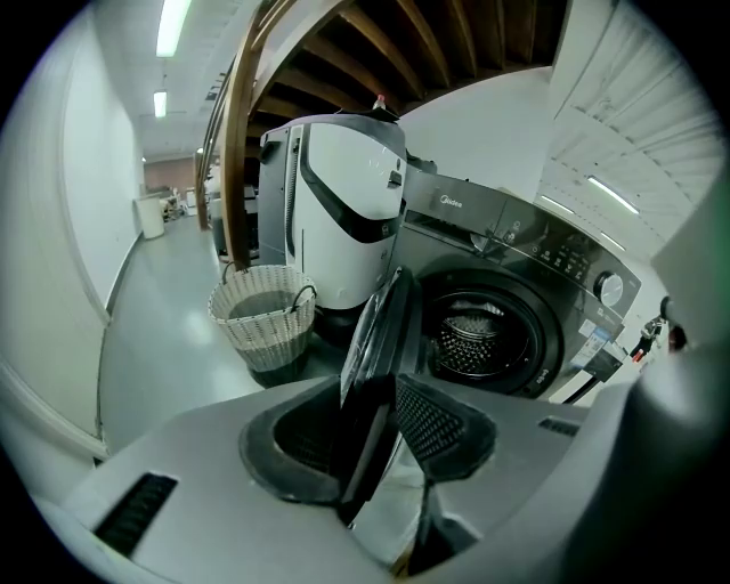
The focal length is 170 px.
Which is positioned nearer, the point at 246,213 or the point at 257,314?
the point at 257,314

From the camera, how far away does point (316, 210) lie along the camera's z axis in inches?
23.86

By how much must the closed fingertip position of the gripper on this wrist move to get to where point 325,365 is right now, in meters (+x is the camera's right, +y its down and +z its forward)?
(-0.209, 0.316, 0.698)

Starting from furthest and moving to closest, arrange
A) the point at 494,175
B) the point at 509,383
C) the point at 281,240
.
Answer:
the point at 494,175
the point at 281,240
the point at 509,383

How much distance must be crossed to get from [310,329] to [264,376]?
11.51 inches

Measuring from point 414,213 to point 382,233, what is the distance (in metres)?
0.409

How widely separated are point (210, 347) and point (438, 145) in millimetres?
2304

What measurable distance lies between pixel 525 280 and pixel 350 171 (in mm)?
609

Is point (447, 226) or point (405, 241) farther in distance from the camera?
point (405, 241)

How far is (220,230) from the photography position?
1201 millimetres

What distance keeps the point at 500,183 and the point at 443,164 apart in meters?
0.538

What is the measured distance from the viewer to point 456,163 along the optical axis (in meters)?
1.231

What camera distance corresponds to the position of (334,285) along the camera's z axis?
0.744 metres

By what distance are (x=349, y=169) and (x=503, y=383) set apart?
0.852 metres

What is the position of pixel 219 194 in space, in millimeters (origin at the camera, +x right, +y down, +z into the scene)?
(-1194, -794, 1041)

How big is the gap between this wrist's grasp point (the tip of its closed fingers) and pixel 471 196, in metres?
0.355

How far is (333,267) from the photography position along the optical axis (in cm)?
70.3

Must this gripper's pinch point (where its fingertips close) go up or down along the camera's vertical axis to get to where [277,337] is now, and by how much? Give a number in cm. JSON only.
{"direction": "down", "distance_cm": 9.9}

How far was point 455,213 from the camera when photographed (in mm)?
313

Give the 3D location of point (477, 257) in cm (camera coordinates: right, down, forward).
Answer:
(22.9, -7.1, 31.5)

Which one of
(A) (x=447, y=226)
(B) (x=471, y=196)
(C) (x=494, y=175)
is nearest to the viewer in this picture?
(B) (x=471, y=196)

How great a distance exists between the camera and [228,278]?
1.965ft

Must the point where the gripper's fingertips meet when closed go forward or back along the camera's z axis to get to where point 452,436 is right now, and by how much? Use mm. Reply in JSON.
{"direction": "back", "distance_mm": 57}

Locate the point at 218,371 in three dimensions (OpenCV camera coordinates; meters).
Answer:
(-0.740, 0.401, 0.662)

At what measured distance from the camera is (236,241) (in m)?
1.137

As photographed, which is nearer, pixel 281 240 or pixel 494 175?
pixel 281 240

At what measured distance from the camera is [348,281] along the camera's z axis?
745mm
